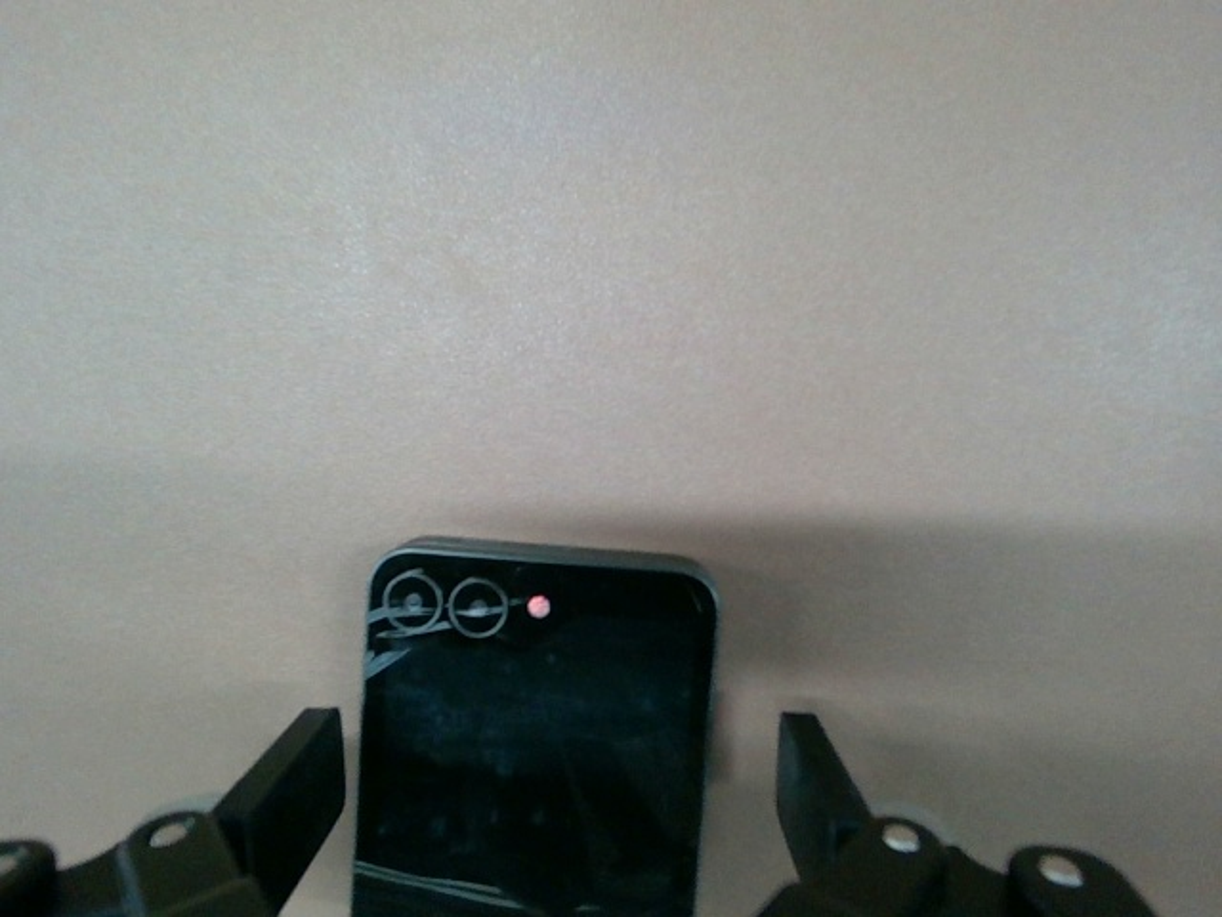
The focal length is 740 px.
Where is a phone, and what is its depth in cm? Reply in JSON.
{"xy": [541, 677], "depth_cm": 14.6}
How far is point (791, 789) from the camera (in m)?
0.136
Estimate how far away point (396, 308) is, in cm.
16.2
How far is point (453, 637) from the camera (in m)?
0.146
